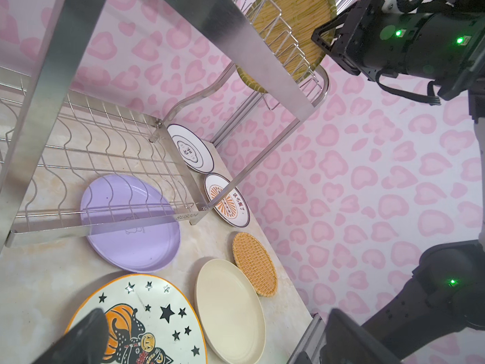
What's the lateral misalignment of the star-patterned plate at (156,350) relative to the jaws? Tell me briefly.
Maybe 3.3 inches to the left.
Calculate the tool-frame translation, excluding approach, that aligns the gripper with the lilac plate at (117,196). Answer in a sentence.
It's 7.1 inches to the left and 4.6 inches down in the gripper's frame.
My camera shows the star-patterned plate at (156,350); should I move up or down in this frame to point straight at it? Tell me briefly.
Move the hand down.
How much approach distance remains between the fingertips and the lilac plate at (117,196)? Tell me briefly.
Something like 12.9 inches.
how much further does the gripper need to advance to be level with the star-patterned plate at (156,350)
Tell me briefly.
About 5.6 inches, forward only.
